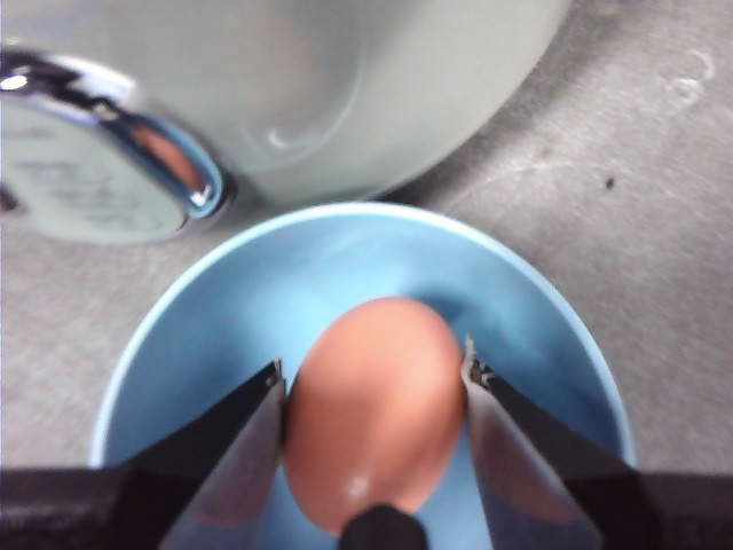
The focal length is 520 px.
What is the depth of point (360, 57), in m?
0.100
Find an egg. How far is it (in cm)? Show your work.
Pixel: (378, 398)
Opposite edges: (293, 388), (454, 445)
Apparent span = √((454 - 293)² + (445 - 388)²) = 171 px
True span ≈ 3.9 cm
Distance from the camera = focal length × true span / apparent span = 520 × 3.9 / 171 = 11.9 cm
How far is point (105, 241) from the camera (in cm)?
13.4
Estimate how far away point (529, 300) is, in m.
0.130
